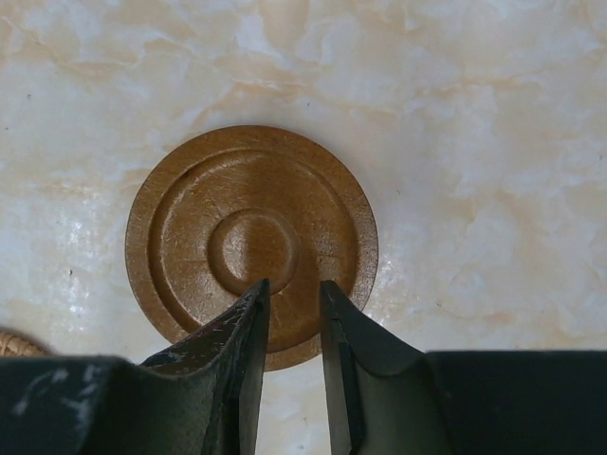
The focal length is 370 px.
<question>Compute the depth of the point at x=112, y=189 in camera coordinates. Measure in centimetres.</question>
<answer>Around 16 cm.</answer>
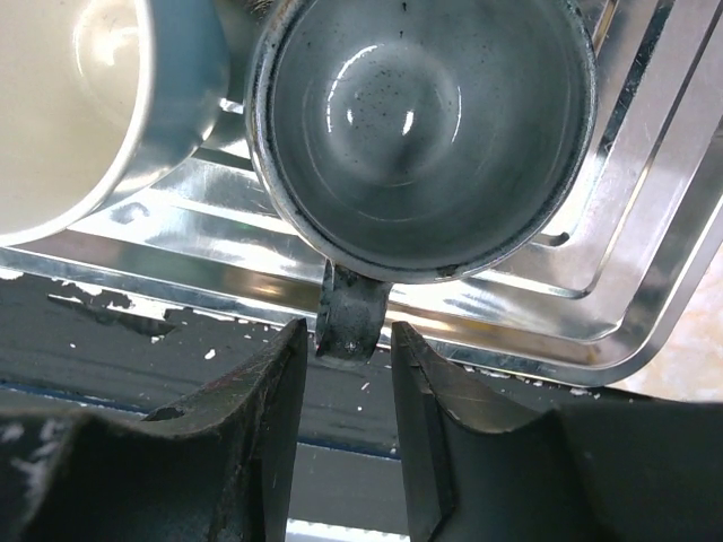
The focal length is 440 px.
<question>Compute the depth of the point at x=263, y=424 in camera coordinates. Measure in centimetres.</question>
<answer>Around 8 cm.</answer>
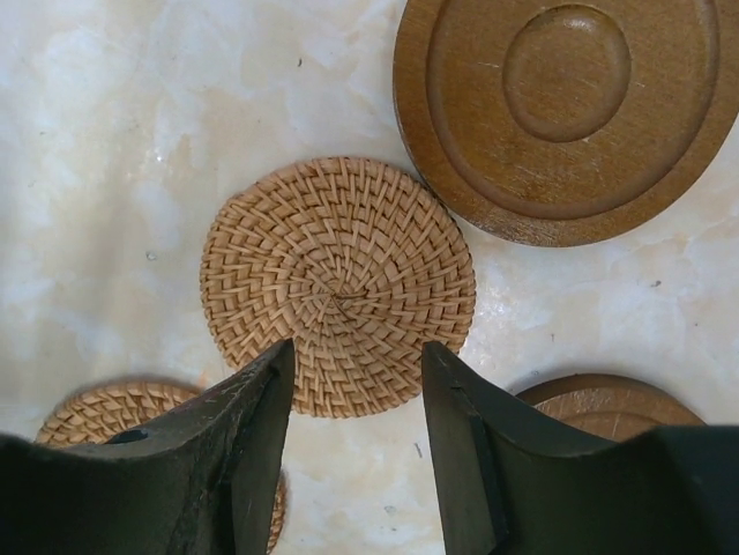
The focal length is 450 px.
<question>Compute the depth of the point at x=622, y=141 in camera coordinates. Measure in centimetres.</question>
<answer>Around 14 cm.</answer>
